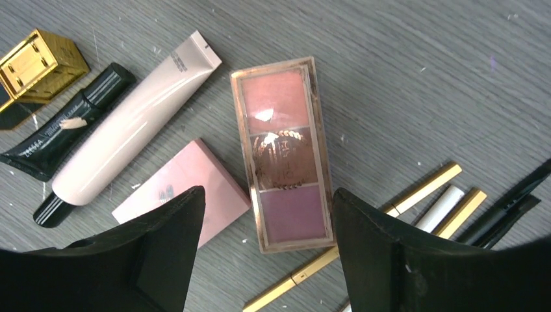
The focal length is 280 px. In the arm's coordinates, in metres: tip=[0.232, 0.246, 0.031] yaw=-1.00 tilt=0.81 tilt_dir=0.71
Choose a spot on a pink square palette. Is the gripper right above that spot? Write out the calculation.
Pink square palette: at (278, 107)
Going straight down, the gripper lands at: (269, 189)
Error right in the image: about 0.004 m
Error up in the image: about 0.046 m
Image right, in the arm's axes = (cos(yaw), sin(yaw)) = (cos(-1.00), sin(-1.00)) = (0.540, -0.841)
Image up, in the arm's axes = (-sin(yaw), cos(yaw)) = (0.841, 0.540)
Move = error right * image right + error up * image up = 0.004 * (0.540, -0.841) + 0.046 * (0.841, 0.540) = (0.041, 0.021) m
Goal = tip + move = (0.232, 0.246) + (0.041, 0.021) = (0.273, 0.267) m
Length of the move = sqrt(0.041^2 + 0.021^2) = 0.046 m
Lined up (within 0.02 m)? 0.046 >= 0.02, so no
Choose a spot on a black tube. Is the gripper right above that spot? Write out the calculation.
Black tube: at (37, 156)
Going straight down, the gripper lands at: (269, 189)
Error right in the image: about -0.143 m
Error up in the image: about 0.018 m
Image right, in the arm's axes = (cos(yaw), sin(yaw)) = (cos(-1.00), sin(-1.00)) = (0.540, -0.841)
Image up, in the arm's axes = (-sin(yaw), cos(yaw)) = (0.841, 0.540)
Move = error right * image right + error up * image up = -0.143 * (0.540, -0.841) + 0.018 * (0.841, 0.540) = (-0.062, 0.130) m
Goal = tip + move = (0.232, 0.246) + (-0.062, 0.130) = (0.170, 0.376) m
Length of the move = sqrt((-0.062)^2 + 0.130^2) = 0.144 m
Lined up (within 0.02 m)? 0.144 >= 0.02, so no
